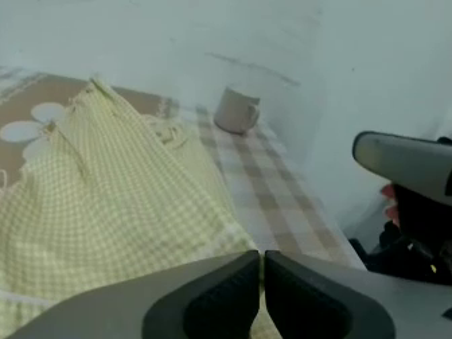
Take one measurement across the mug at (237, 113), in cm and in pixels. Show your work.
Real size ≈ 9.0 cm
Edge pixels: (218, 106), (257, 121)
Apparent size = sqrt((257 - 218)^2 + (121 - 106)^2) = 42 px
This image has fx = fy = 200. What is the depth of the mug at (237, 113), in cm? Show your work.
Distance from the camera = focal length * real size / apparent size = 200 * 9.0 / 42 = 42.9 cm
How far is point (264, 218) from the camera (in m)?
0.26
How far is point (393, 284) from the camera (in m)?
0.06
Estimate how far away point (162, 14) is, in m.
0.37
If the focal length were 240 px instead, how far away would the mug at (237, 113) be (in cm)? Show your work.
Distance from the camera = focal length * real size / apparent size = 240 * 9.0 / 42 = 51.4 cm
